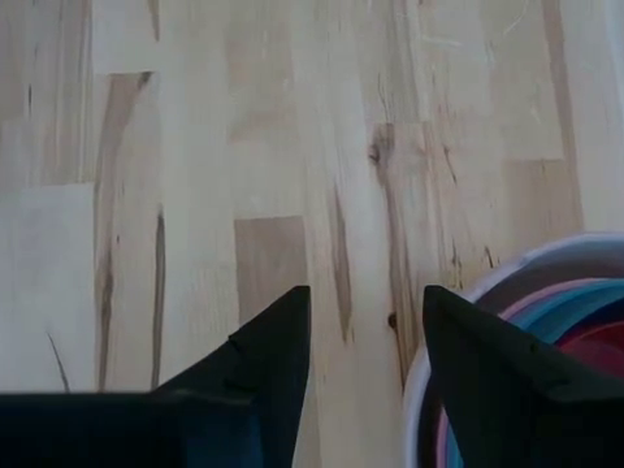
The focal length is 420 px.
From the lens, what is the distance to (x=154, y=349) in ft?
0.857

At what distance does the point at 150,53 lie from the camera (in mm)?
283

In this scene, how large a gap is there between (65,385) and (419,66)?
0.301 metres

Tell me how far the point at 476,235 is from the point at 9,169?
299 millimetres

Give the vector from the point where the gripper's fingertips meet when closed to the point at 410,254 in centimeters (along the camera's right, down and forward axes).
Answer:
(4.6, -0.6, 15.6)

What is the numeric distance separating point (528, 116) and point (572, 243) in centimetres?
13.0

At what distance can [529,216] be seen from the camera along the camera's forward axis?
10.48 inches

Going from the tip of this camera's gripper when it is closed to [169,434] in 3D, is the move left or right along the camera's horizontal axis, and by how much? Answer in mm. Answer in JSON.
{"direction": "left", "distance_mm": 28}

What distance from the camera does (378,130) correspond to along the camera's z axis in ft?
0.900

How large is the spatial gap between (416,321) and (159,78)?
22.8 centimetres

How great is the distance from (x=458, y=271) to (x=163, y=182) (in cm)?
19.5

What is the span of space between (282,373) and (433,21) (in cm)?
28.6

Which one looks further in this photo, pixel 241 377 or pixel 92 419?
pixel 241 377

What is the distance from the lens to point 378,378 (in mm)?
258

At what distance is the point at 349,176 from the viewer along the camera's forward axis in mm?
271

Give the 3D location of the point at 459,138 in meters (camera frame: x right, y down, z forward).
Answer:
(0.097, -0.063, 0.273)

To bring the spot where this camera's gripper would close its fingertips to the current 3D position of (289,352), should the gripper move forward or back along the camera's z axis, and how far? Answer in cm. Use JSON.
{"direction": "back", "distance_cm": 3.5}

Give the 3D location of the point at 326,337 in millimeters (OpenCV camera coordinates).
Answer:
(9, 64, 261)

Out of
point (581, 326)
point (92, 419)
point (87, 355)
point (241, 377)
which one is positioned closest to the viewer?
point (92, 419)

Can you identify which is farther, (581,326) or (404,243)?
(404,243)

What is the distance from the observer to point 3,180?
10.75 inches

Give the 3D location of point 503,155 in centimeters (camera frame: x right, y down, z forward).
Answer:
(12.6, -5.2, 27.1)

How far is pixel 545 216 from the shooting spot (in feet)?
0.873

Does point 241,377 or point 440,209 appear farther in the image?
point 440,209

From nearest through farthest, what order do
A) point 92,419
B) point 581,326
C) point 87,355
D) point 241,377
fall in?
point 92,419 < point 241,377 < point 581,326 < point 87,355

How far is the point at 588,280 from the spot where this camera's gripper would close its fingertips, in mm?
121

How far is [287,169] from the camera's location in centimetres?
27.2
